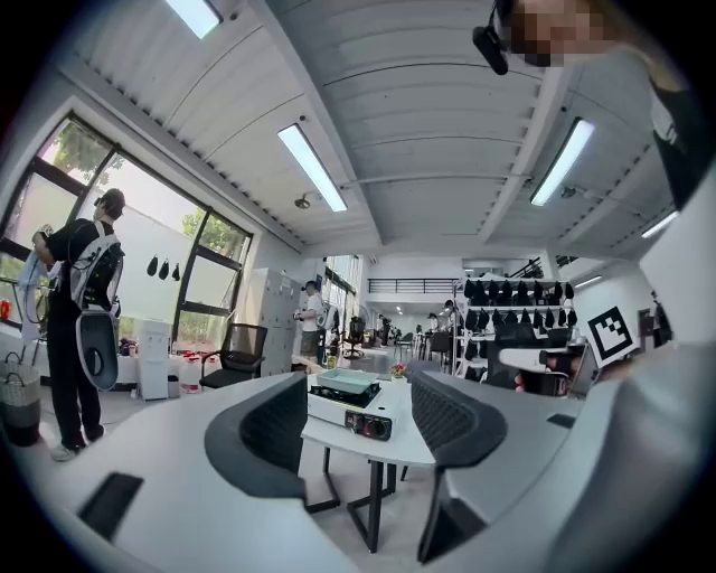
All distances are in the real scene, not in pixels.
how far is it pixel (234, 238) to pixel (304, 320)
Round it. Answer: 2.0 meters
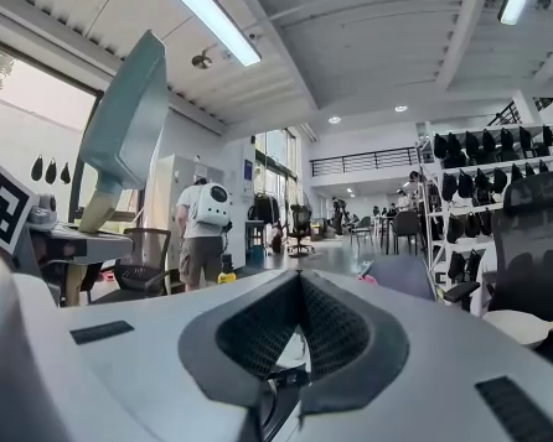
how far is it pixel (163, 265) to pixel (319, 58)
Round it. Answer: 2.7 meters
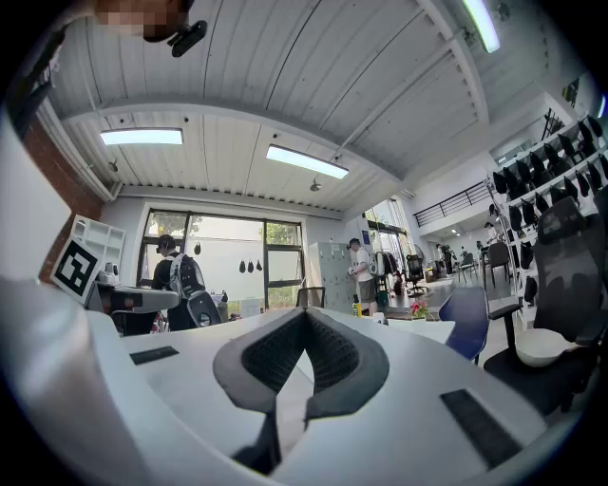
how far is it pixel (177, 220) to pixel (277, 189)
Round it. Answer: 2.4 meters
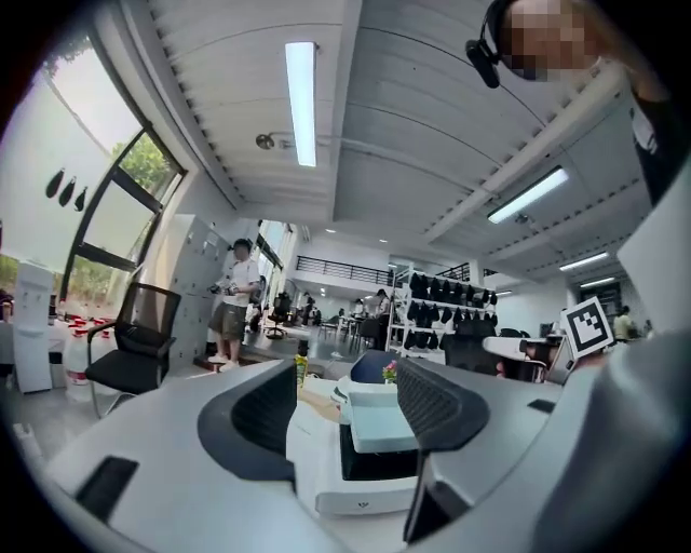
how far is it pixel (411, 158) to pixel (437, 190)
Round it. Answer: 0.8 meters
